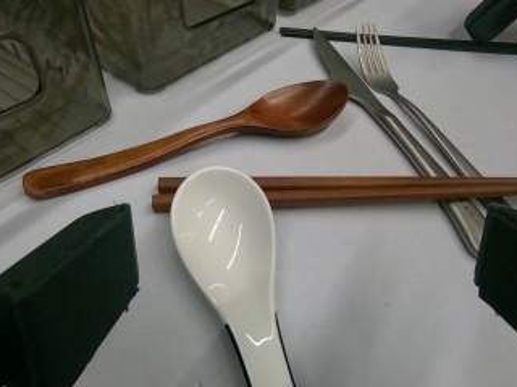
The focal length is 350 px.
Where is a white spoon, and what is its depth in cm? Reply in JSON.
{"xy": [220, 213], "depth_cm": 15.2}
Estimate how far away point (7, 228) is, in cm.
15.1
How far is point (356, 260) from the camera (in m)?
0.161
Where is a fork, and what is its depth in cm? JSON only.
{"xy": [370, 54], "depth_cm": 27.6}
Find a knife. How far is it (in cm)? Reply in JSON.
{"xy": [466, 216], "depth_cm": 18.0}
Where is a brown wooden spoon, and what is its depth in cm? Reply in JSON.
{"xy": [294, 112], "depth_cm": 21.1}
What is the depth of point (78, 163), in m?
0.172
